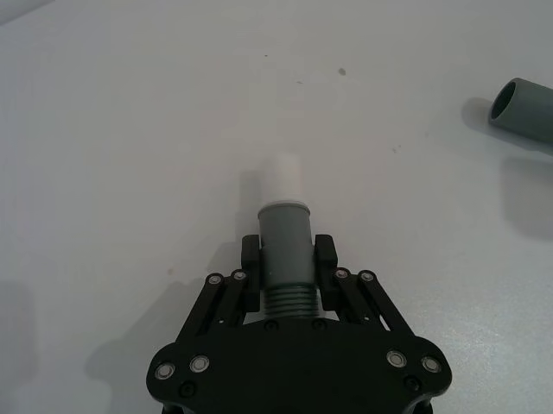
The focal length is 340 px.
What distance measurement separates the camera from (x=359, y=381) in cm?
10.2

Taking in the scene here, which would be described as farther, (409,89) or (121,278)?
(409,89)

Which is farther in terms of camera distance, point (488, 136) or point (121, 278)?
point (488, 136)

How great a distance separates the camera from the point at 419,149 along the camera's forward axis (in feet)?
0.67

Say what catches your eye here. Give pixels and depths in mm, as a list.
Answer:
- white spigot (282, 176): 173 mm
- grey cuff (285, 228): 164 mm

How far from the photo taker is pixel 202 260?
15.9 centimetres

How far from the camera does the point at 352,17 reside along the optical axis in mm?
238

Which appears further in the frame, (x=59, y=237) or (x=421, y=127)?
(x=421, y=127)

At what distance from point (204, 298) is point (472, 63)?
253mm

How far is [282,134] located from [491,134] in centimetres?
14.6

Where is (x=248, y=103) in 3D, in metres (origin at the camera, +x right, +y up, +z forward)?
(-0.015, 0.060, 0.193)

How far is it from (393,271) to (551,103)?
152 millimetres

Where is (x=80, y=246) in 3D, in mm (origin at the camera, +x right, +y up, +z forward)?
(-86, -17, 149)

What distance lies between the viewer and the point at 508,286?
7.11 inches

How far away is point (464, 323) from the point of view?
166 mm

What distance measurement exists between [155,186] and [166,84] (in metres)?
0.06

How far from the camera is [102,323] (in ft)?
0.46

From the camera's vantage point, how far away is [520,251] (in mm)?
192
